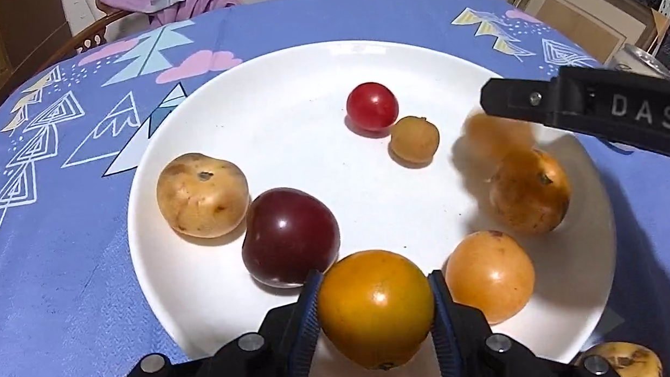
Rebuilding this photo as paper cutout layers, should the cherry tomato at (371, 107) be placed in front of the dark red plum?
no
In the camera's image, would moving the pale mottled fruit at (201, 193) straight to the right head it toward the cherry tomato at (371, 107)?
yes
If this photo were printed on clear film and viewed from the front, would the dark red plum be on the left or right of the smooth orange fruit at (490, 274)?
left
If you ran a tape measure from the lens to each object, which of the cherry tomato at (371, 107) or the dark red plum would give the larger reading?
the cherry tomato
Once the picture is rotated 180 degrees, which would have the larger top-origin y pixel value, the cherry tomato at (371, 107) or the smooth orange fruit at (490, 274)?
the cherry tomato
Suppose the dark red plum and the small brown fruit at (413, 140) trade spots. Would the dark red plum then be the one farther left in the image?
no
